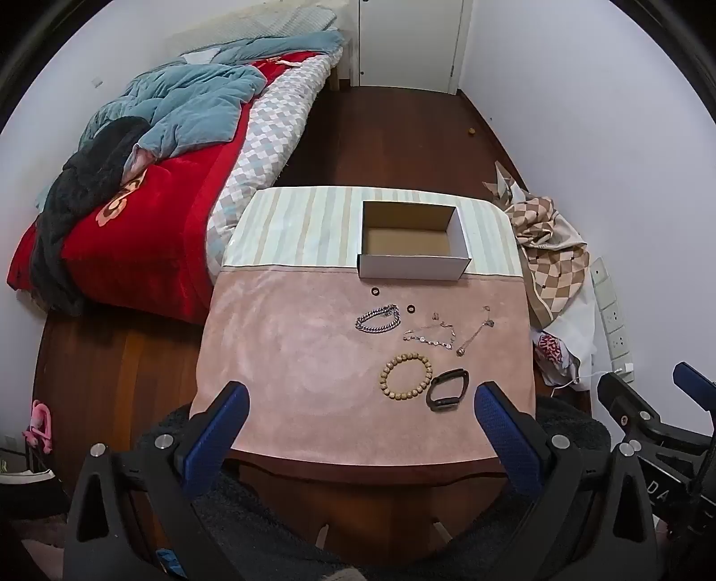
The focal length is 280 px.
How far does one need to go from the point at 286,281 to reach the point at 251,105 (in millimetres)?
734

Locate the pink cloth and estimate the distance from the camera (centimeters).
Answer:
(286, 349), 41.5 centimeters

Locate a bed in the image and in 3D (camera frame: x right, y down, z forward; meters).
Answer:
(148, 178), at (-0.609, -0.356, 0.550)

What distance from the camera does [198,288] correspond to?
1.791 ft

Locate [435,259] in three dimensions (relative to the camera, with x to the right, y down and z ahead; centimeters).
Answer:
(11.7, -6.7, 41.6)

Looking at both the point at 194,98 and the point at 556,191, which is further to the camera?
the point at 556,191

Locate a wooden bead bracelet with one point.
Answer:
[406, 373]

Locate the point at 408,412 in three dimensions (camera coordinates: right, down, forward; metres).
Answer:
(0.070, 0.161, 0.374)

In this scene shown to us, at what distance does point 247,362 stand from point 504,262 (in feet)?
1.661

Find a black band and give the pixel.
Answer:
(447, 388)

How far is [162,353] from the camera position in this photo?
2.726 ft

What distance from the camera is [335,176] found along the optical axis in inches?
48.90

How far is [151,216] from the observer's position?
474 mm

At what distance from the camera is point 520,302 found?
45.4cm

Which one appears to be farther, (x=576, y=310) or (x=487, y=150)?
(x=487, y=150)

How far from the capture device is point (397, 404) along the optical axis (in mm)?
381

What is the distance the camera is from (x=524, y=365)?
1.322 feet

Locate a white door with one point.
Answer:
(412, 40)

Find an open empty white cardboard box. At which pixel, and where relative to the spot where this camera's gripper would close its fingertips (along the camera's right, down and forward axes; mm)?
(413, 264), offset (84, -96, 298)

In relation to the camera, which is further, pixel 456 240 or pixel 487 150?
pixel 487 150

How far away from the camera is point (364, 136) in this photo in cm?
142.1

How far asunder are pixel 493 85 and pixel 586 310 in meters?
1.550

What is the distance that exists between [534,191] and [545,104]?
1.548 feet
